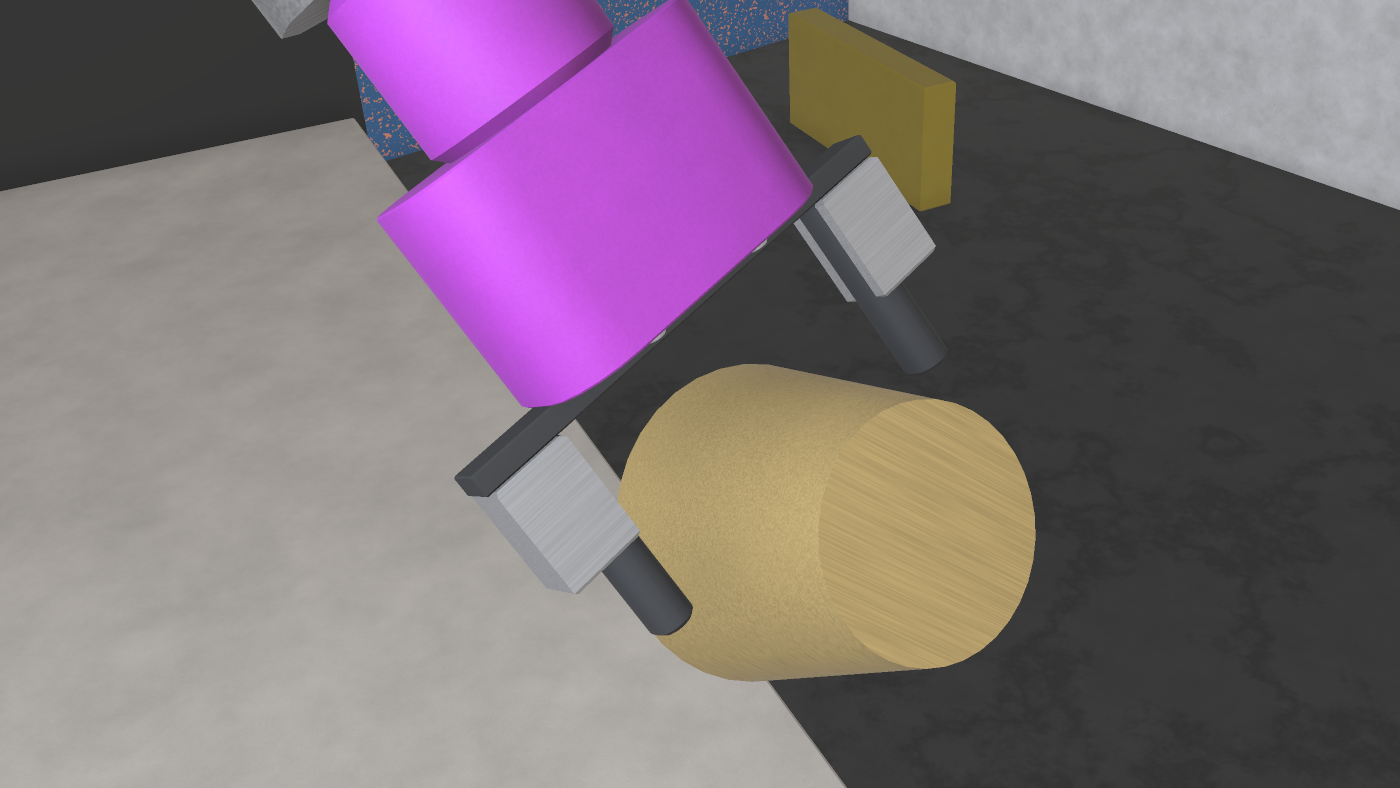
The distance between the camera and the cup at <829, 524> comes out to 307 mm.
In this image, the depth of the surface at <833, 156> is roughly 352 mm.
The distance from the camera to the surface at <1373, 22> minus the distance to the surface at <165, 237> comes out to 1473 mm.
